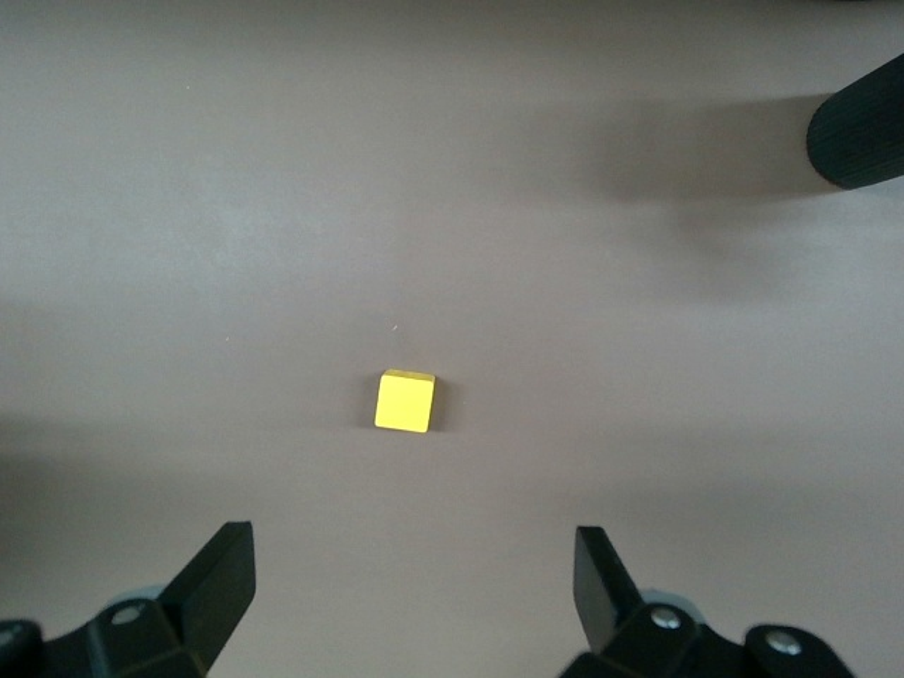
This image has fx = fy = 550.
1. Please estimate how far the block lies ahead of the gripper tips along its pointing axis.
34.5 cm
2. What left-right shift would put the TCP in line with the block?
left 3.2 cm
